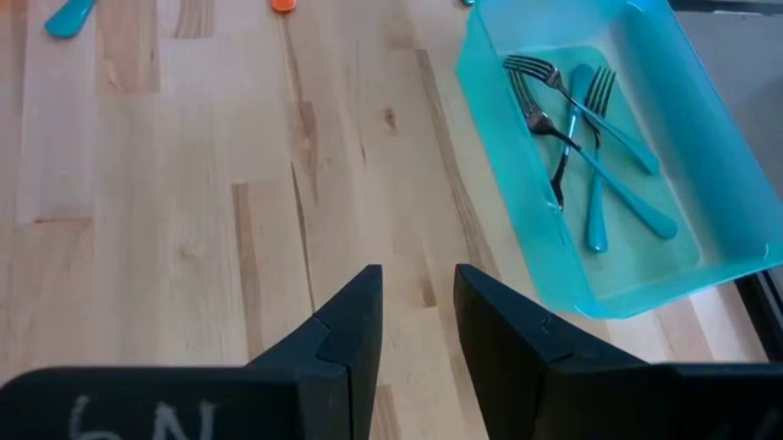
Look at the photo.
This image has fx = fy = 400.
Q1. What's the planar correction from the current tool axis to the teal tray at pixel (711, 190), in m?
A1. 0.265 meters to the right / 0.040 meters down

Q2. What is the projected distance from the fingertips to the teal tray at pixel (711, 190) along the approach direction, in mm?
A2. 228 millimeters

